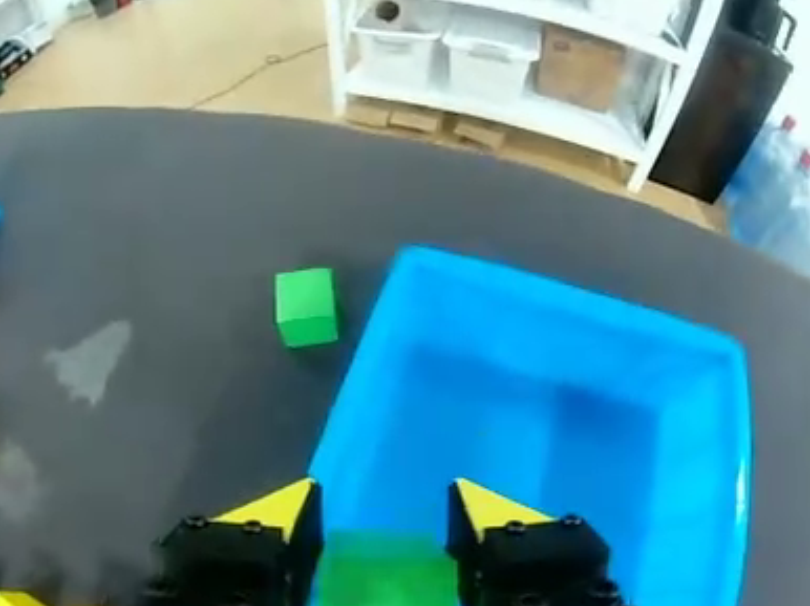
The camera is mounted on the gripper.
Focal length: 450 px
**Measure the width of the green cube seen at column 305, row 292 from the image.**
approximately 3.2 cm

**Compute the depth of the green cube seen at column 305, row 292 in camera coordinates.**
approximately 22.6 cm

